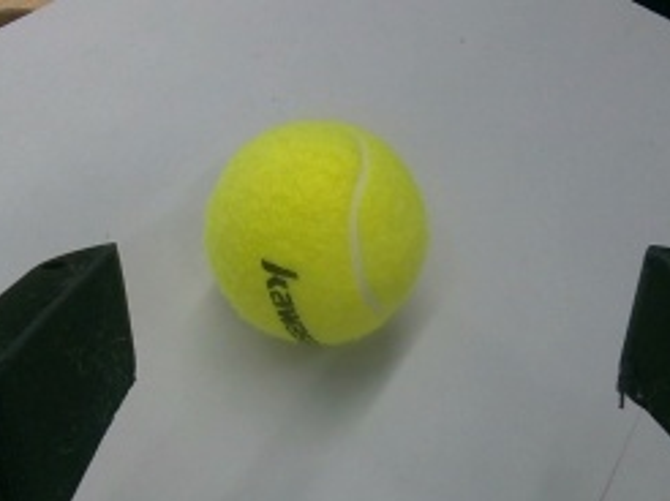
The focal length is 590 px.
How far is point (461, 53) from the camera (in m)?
0.29
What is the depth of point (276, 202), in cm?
14.9
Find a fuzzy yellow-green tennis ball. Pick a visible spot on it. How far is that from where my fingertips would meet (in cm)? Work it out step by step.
Where the fingertips would meet: at (366, 301), depth ≈ 10.8 cm
Fuzzy yellow-green tennis ball: at (314, 227), depth ≈ 14.8 cm
Forward = object depth − fingertip depth = 14.8 − 10.8 = 4.0 cm
Right of the fingertips ≈ -1.1 cm
Down from the fingertips ≈ -2.0 cm
Total distance = √(forward² + right² + down²) = √(4.0² + (-1.1)² + (-2.0)²) = 4.6 cm
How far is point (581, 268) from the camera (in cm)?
23.4
